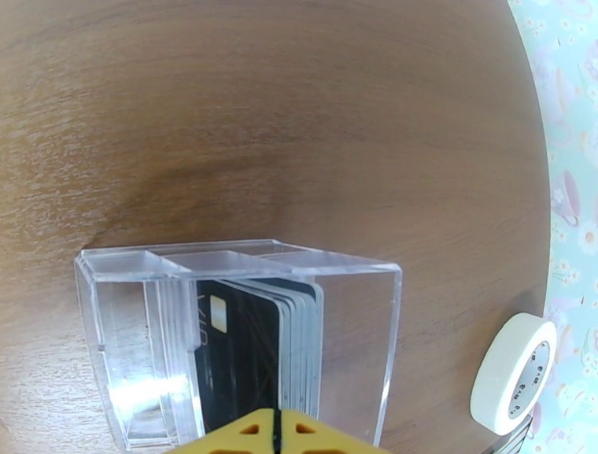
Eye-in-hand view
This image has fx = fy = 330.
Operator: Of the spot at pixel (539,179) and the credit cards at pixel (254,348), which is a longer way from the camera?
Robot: The spot at pixel (539,179), by depth.
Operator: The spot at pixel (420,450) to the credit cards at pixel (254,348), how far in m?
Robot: 0.22 m
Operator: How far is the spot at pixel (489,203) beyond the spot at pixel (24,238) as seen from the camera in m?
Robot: Roughly 0.11 m.
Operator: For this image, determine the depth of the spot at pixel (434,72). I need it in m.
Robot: 0.19 m from the camera.
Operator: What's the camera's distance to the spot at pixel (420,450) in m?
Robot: Approximately 0.21 m.
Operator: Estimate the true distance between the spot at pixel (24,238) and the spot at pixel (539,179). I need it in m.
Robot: 0.39 m
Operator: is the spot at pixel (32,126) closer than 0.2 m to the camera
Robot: yes
